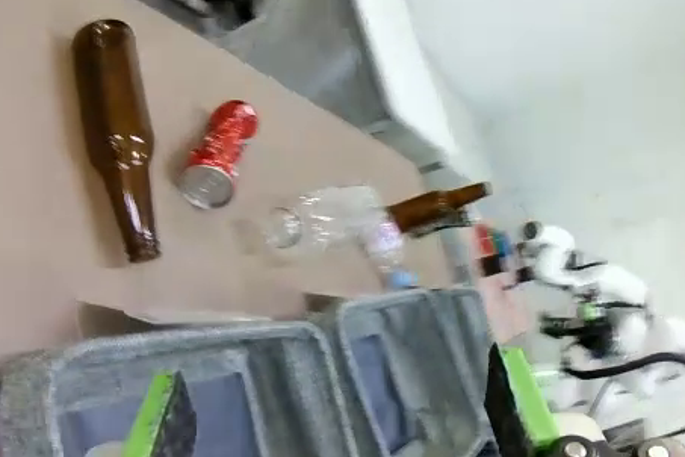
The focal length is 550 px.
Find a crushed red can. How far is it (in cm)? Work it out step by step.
Position in the image: (220, 153)
Endpoints: (195, 145), (239, 161)
Size in the image = sqrt((239 - 195)^2 + (161 - 145)^2) = 47 px
Real size: about 4.5 cm
Distance from the camera = focal length * real size / size in the image = 550 * 4.5 / 47 = 52.7 cm
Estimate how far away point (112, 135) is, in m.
0.38
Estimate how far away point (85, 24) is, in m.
0.44
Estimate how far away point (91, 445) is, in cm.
31.8
